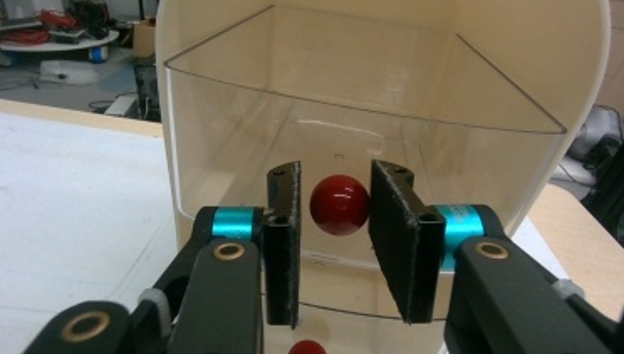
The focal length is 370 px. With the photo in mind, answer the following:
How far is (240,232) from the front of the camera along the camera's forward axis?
3.17 inches

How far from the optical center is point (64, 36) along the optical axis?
2154 millimetres

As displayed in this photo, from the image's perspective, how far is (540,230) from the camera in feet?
1.221

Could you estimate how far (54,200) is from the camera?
0.285m

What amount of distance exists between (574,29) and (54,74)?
247.8cm

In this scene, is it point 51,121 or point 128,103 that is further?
point 128,103

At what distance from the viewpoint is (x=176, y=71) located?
0.112 meters

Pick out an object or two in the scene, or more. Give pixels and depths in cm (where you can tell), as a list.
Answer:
- clear panel (361, 146)
- red knob (339, 205): 10.9 cm

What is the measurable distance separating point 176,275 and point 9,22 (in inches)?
111.42

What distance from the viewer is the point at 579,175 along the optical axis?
180.5cm

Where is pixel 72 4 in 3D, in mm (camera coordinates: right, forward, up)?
(-1655, 2449, 1198)

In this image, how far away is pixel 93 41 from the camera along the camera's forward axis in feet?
7.302

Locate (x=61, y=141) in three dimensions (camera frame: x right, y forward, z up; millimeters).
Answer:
(-255, 359, 36)

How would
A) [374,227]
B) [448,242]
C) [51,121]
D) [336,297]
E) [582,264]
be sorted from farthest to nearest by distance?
[51,121] → [582,264] → [336,297] → [374,227] → [448,242]

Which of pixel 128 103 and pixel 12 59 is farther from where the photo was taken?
pixel 12 59

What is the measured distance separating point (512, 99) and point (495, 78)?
22mm

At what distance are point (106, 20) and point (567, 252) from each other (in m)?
2.847

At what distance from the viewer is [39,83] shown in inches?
75.08
